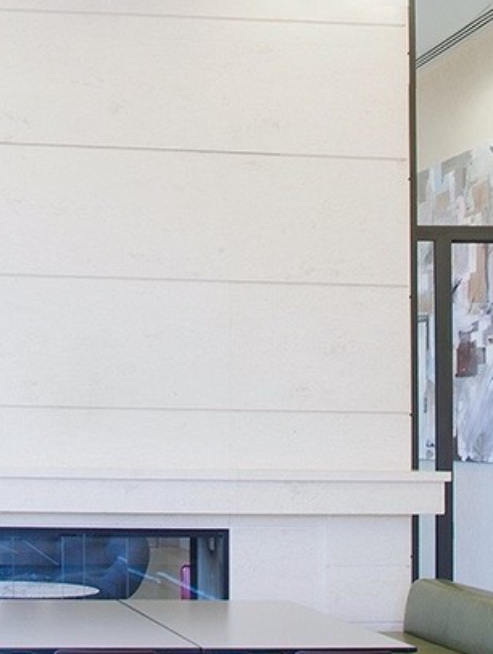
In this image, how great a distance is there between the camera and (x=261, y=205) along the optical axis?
8.85m

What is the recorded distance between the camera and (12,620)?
694 centimetres

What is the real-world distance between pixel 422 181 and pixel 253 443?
2.02m

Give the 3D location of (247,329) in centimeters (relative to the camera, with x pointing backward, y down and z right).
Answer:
(-882, 1, 0)

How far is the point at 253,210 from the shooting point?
29.0 feet

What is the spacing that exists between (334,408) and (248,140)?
147 cm

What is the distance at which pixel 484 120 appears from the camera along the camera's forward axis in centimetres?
981

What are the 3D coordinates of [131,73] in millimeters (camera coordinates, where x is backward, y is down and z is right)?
(-8755, -1334, -605)

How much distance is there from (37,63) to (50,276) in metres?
1.12

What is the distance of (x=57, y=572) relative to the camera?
877 cm

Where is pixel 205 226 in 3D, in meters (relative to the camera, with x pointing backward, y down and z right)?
(-8.80, -0.53, -0.21)

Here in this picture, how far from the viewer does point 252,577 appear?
874 centimetres

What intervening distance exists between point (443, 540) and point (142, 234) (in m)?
2.48

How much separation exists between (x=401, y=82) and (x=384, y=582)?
2.61 metres

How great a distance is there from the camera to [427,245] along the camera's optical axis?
9.82m

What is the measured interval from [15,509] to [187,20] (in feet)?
8.84

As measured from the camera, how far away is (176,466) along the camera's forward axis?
8690 millimetres

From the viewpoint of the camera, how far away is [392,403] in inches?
351
